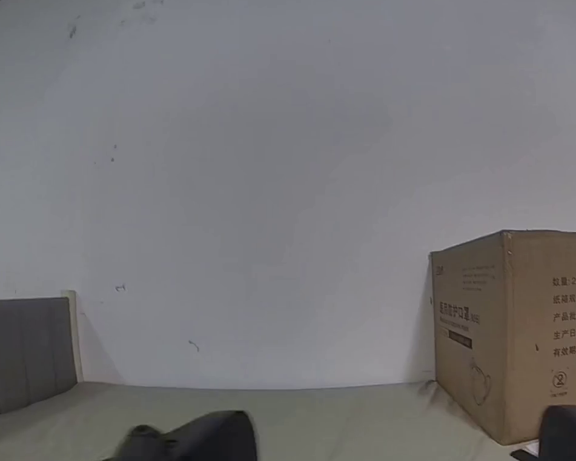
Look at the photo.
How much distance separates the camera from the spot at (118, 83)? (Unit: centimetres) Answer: Roughly 152.2 centimetres
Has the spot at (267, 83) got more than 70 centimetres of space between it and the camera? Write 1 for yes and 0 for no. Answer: 1
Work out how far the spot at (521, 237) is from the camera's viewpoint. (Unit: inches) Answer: Roughly 24.2 inches
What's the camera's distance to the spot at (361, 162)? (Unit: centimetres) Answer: Roughly 131.4 centimetres
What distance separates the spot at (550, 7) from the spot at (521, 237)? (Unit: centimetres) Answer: Roughly 184.9 centimetres
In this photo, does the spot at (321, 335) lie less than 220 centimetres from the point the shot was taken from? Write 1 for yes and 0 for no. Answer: 1
